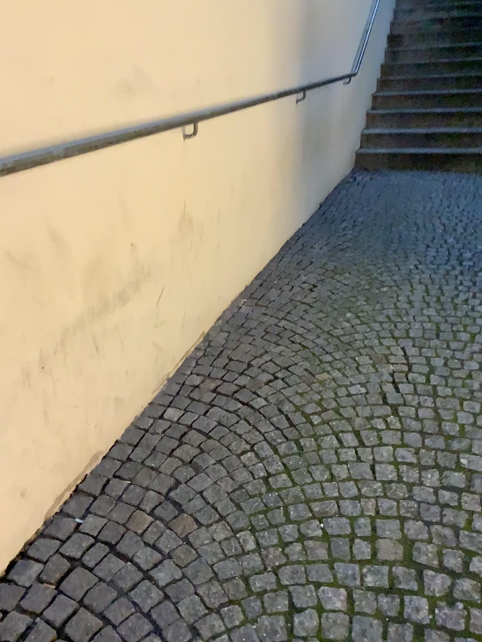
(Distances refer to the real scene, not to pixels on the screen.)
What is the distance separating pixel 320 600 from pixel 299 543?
0.50 ft

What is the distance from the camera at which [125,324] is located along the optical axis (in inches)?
67.0

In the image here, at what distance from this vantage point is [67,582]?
48.9 inches

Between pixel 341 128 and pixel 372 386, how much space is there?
3481 mm

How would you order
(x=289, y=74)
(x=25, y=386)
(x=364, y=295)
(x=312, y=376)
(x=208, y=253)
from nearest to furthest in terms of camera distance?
(x=25, y=386) < (x=312, y=376) < (x=208, y=253) < (x=364, y=295) < (x=289, y=74)

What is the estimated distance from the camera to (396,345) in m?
2.22

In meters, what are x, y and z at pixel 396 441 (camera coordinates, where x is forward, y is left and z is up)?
(1.67, -0.47, -0.36)

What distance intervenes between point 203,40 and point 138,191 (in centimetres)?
73

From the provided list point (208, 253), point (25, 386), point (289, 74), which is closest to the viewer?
point (25, 386)

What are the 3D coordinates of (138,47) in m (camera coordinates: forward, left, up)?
(1.61, 0.30, 0.80)

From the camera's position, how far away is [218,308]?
8.17 feet

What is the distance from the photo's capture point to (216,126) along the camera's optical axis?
88.8 inches

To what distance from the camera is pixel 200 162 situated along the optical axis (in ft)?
7.03

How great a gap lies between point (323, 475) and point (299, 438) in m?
0.17

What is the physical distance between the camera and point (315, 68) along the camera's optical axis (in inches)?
151

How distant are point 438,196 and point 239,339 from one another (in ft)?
9.23

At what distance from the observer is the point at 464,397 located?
1855 mm

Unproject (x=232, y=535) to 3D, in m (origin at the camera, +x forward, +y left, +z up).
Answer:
(1.35, 0.02, -0.52)

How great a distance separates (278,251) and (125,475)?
1971mm

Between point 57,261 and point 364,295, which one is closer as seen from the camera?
point 57,261

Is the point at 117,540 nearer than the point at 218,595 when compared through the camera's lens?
No

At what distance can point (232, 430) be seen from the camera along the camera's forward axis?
5.68 feet
